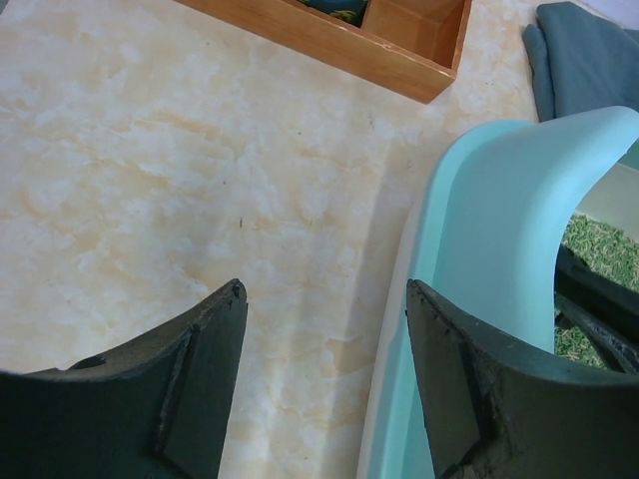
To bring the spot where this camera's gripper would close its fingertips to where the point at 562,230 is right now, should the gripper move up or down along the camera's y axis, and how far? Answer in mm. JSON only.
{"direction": "up", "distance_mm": 24}

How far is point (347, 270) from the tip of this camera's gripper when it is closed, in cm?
17.1

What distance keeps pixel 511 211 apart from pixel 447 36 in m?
0.226

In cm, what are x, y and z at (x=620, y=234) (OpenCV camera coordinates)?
(29.6, -0.6, 38.6)

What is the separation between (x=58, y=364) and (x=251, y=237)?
0.506 feet

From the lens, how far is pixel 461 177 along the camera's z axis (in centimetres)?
24.5

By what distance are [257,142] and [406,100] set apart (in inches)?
5.82

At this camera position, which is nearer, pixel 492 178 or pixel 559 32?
pixel 492 178

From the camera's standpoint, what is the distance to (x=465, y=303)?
0.207 metres

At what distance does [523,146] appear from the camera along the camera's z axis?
215 mm

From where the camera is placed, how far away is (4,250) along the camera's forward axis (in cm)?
25.8

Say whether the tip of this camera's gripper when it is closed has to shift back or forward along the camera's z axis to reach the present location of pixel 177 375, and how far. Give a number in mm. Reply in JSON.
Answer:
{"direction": "back", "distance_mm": 68}

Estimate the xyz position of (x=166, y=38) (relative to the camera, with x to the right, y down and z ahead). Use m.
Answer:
(-0.128, -0.163, 0.311)

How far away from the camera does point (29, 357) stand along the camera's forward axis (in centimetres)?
25.2

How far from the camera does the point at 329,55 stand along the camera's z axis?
1.094 ft

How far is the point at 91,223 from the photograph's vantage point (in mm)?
274

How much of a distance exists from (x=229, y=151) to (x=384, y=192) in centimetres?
13.5

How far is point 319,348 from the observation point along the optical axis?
0.303 m

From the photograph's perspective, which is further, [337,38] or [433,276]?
[337,38]

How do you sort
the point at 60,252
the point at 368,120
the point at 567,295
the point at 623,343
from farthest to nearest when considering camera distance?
the point at 368,120 → the point at 60,252 → the point at 567,295 → the point at 623,343

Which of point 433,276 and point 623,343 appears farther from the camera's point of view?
point 433,276

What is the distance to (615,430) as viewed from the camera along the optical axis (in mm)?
46

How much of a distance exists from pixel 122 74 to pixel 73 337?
19.8 cm

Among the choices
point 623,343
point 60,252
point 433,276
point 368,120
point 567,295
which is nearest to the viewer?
point 623,343

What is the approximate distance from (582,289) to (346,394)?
0.597 feet

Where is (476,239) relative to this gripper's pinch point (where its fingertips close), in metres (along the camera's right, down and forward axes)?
(0.083, -0.019, 0.066)

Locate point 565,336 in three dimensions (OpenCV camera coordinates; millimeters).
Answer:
(213, 85, 340)
